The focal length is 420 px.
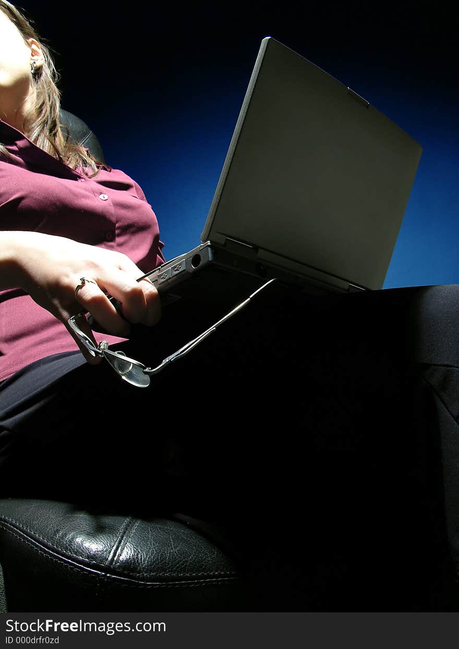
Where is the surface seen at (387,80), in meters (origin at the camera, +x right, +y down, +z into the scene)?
(0.57, -0.87, 1.51)

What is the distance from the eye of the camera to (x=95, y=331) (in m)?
0.49

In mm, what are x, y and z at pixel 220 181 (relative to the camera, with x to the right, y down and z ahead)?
(-9, -144, 425)

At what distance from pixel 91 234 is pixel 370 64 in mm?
1359

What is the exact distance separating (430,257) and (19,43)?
4.37 feet

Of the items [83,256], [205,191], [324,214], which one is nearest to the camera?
[83,256]

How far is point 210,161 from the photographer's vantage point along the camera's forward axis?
5.85 ft

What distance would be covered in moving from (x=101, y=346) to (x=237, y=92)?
170 cm

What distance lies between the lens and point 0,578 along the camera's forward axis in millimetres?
410

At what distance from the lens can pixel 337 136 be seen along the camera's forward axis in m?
0.52

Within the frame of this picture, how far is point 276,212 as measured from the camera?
0.47 m

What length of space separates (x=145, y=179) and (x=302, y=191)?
1578 millimetres

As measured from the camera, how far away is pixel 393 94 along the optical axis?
1.52 meters

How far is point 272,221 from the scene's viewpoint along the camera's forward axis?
1.52 feet

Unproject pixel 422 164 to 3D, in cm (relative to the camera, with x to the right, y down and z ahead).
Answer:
(69, -57, 150)

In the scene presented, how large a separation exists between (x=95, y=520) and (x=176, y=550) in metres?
0.08

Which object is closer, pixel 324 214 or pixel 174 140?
pixel 324 214

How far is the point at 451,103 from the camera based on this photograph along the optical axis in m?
1.46

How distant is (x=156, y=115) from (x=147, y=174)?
0.27 meters

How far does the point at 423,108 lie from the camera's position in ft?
4.90

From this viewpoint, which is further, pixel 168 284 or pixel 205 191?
pixel 205 191

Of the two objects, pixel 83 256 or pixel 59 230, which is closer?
pixel 83 256
